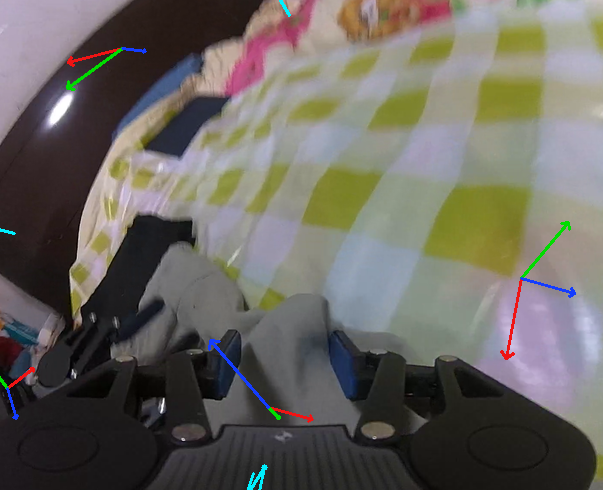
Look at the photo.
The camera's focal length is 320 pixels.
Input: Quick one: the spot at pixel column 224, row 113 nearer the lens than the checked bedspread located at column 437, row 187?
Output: no
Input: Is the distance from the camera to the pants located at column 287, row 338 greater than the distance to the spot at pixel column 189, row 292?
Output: no
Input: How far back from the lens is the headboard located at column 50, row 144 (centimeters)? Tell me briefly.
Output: Around 79.7 cm.
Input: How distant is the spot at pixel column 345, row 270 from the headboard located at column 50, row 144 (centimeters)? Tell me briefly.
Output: Around 111.7 cm.
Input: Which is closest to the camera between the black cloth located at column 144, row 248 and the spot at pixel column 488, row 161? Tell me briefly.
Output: Should be the spot at pixel column 488, row 161.
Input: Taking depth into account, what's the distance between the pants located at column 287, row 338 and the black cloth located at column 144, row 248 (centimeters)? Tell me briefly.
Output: My estimate is 34.8 cm.
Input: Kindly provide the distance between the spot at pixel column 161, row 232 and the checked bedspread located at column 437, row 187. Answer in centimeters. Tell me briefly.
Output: About 35.2 cm apart.
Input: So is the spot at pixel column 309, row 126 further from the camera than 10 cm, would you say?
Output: yes
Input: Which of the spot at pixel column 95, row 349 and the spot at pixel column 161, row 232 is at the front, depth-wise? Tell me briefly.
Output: The spot at pixel column 95, row 349 is nearer the lens.
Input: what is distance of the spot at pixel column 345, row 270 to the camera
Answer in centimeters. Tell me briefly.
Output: Approximately 19.9 cm.
